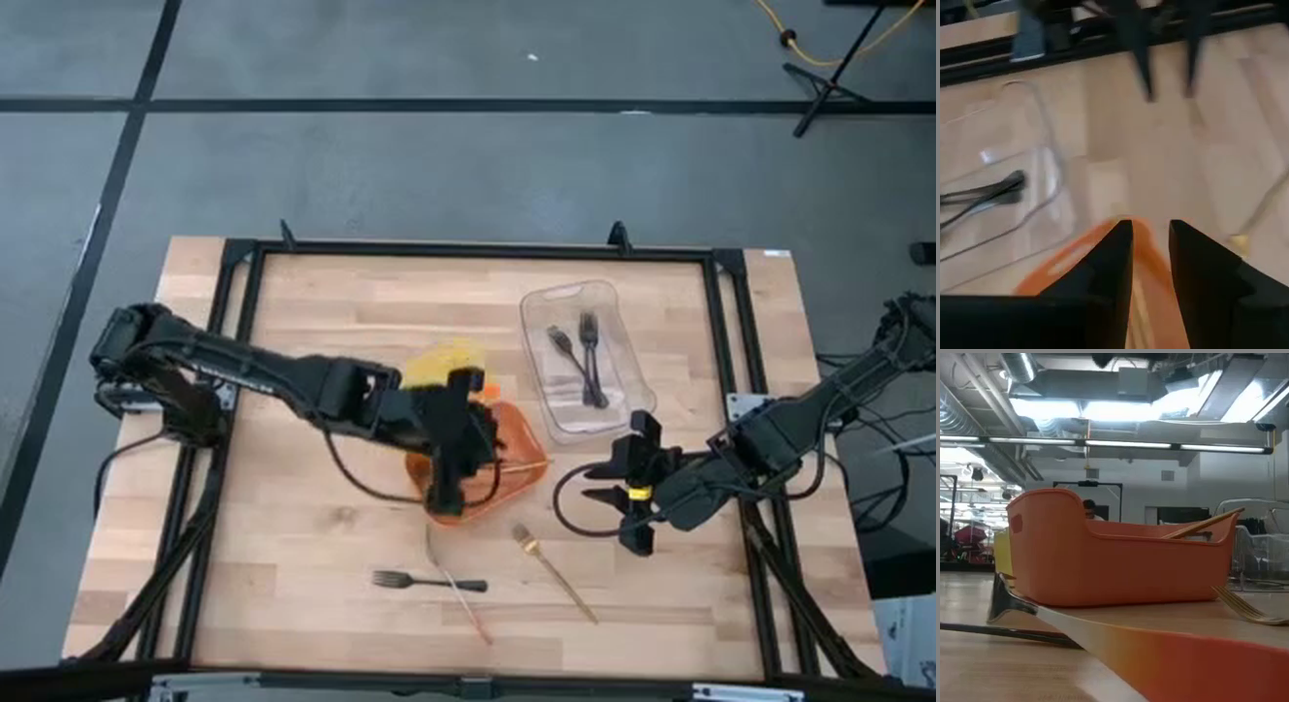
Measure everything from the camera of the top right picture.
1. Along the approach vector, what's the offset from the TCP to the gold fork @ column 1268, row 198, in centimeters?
22.5 cm
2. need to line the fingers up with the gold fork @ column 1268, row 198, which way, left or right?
right
